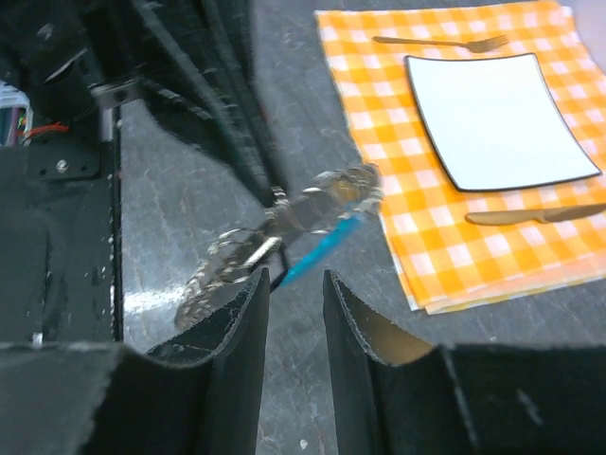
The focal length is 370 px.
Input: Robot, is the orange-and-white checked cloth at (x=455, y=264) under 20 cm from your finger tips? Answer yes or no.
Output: no
